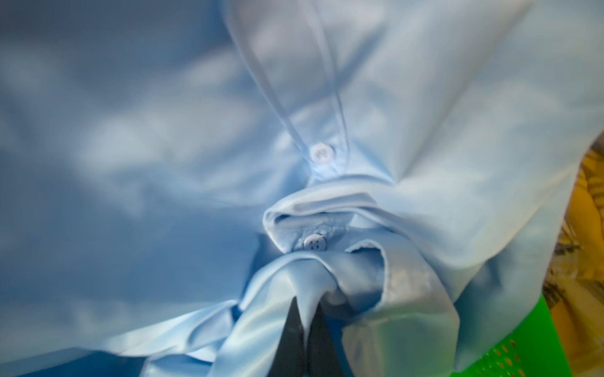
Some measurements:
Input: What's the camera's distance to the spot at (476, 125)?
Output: around 8.8 cm
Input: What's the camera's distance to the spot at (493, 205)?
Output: around 9.4 cm
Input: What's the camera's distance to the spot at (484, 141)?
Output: around 8.8 cm
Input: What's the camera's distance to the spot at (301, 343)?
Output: around 6.9 cm
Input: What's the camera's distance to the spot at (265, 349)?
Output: around 9.1 cm
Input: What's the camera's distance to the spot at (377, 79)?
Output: around 8.4 cm
